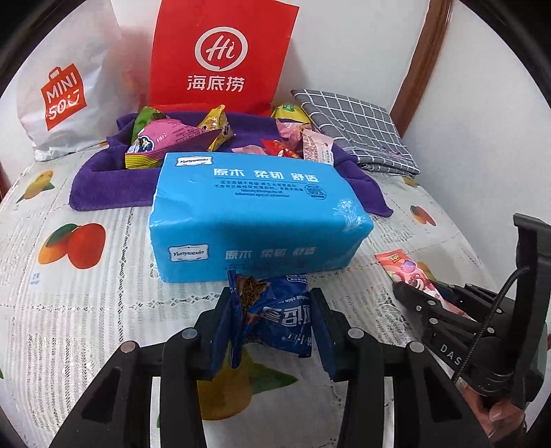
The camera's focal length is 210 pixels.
Of pixel (389, 363) and pixel (138, 311), the one with the larger depth is pixel (138, 311).
From the camera's viewpoint, the farther of pixel (164, 98) and pixel (312, 258) is pixel (164, 98).
Between pixel (300, 145) and pixel (128, 191), the lens is nearest to pixel (128, 191).
The estimated distance from pixel (128, 191) to pixel (389, 363) is 22.3 cm.
The image puts pixel (97, 230) at a depth of 14.3 cm.
A straight line from pixel (97, 230) to pixel (164, 98) would be 25.6 cm long.
The real-world distance between pixel (300, 145) and pixel (312, 258) is approximately 19.0 cm.
